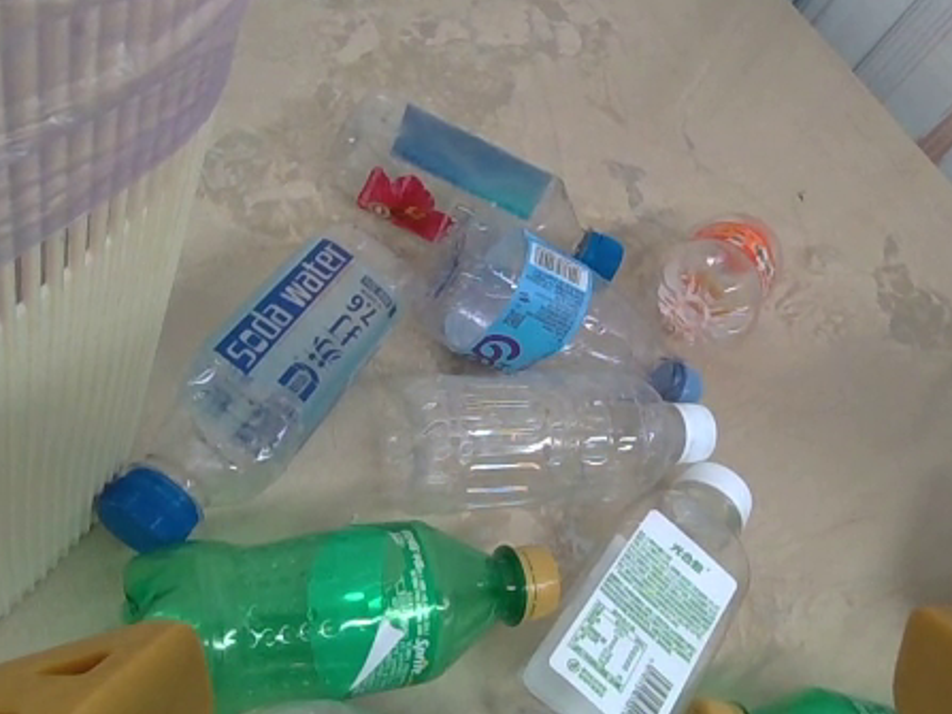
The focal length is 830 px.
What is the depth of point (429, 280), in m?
0.411
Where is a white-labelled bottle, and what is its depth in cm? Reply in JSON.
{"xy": [637, 634], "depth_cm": 34.3}
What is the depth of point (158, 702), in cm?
8.4
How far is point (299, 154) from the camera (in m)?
0.465
